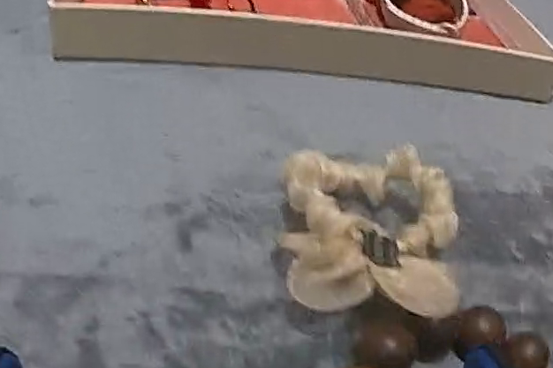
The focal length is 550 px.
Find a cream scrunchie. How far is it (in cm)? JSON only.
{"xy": [329, 277], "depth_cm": 17.0}
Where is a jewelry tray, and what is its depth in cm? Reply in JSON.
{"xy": [314, 22], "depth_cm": 29.1}
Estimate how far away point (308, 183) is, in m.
0.192
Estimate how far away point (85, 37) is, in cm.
28.8
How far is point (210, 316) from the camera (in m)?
0.181
